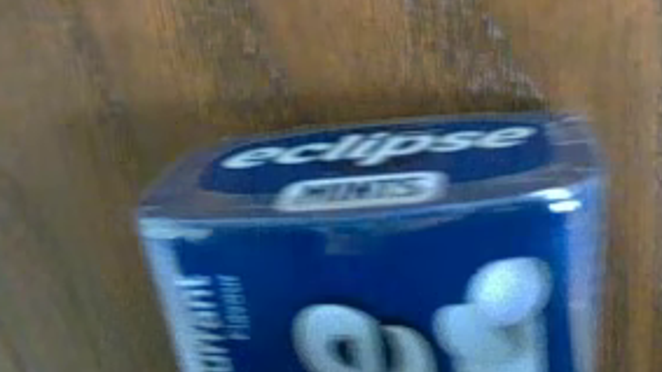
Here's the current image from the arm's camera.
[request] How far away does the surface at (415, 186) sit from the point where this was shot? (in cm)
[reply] 6.4 cm.
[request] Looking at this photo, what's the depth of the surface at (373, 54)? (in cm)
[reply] 7.8 cm.
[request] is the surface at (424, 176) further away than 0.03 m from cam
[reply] Yes.
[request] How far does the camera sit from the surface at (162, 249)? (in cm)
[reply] 6.8 cm.
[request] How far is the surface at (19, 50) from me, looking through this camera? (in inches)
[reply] 3.4 in.
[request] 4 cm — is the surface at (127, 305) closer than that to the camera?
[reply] No.
